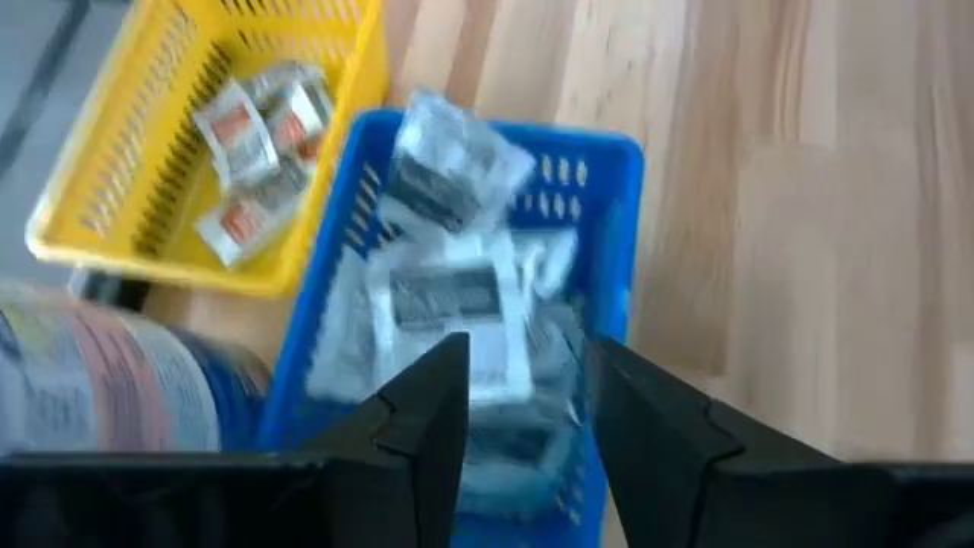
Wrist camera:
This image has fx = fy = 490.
To line up with the blue bin @ (x=611, y=229), the gripper must shift right.
Only counting the approach direction, the blue bin @ (x=611, y=229) is forward of the fingertip plane by eight centimetres.
In the gripper's frame, the blue bin @ (x=611, y=229) sits relative to its pointing line, up or down, at one centimetre up.
